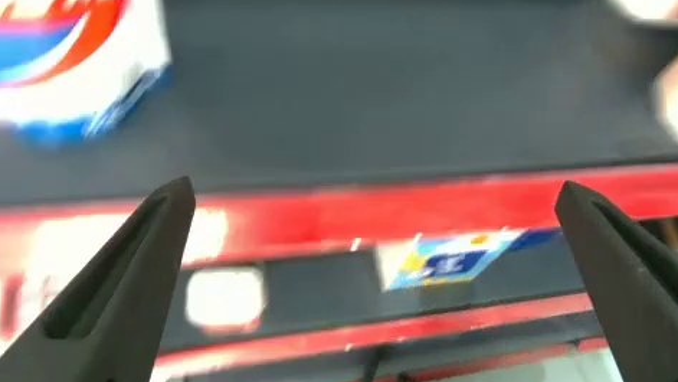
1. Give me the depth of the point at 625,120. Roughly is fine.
Roughly 34 cm
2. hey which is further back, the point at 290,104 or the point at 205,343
The point at 205,343
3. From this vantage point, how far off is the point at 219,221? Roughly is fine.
Roughly 28 cm
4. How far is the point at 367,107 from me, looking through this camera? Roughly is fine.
Roughly 32 cm
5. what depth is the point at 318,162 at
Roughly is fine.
Roughly 29 cm
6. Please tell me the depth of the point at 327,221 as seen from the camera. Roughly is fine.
Roughly 29 cm
